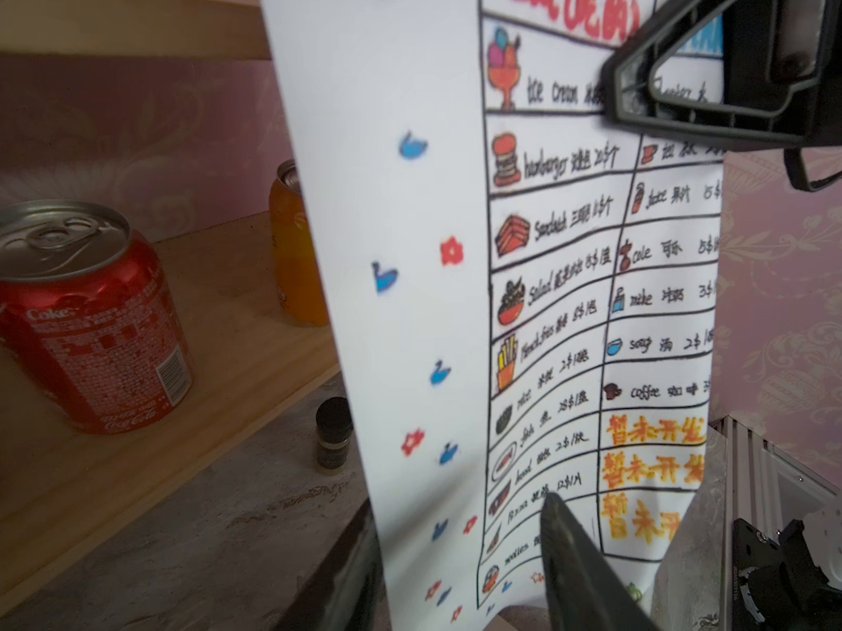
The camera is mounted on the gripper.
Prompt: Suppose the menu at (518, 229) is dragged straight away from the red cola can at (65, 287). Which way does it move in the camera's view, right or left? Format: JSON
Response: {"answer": "right"}

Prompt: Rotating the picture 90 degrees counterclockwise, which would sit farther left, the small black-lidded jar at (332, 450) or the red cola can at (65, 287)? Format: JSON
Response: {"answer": "the red cola can"}

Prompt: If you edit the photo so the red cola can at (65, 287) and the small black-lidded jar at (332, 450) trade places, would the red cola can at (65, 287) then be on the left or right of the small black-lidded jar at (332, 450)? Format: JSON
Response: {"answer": "right"}

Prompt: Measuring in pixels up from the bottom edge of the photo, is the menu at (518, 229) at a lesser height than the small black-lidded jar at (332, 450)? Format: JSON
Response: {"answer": "no"}

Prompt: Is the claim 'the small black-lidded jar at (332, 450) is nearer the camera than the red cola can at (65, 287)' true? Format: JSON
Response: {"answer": "no"}

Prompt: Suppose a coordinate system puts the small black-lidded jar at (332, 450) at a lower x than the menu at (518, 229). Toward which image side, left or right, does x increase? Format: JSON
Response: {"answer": "right"}

